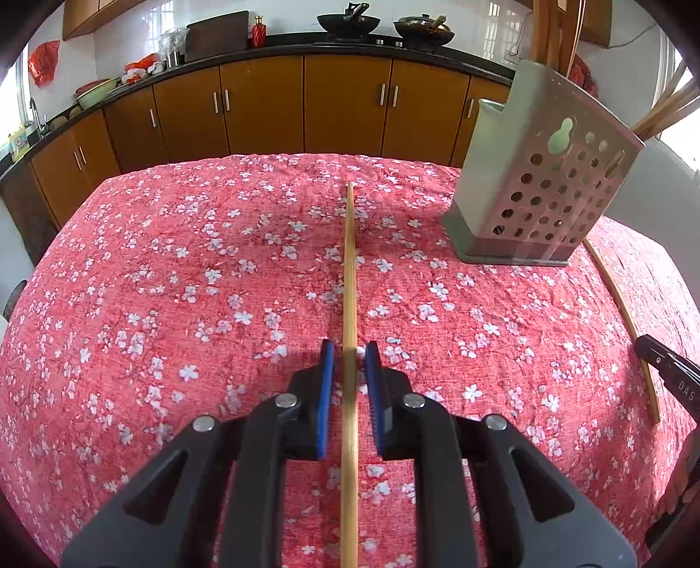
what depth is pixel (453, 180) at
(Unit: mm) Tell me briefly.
Approximately 255mm.
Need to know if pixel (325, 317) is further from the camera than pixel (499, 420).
Yes
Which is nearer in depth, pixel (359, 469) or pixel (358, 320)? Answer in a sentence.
It looks like pixel (359, 469) is nearer.
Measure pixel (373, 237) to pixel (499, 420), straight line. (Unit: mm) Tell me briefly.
About 148mm apart.
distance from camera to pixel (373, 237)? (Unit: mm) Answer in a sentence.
I'd say 189mm.
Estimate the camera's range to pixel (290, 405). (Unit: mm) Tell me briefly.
74mm.
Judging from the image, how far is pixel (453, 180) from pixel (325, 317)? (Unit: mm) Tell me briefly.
209mm
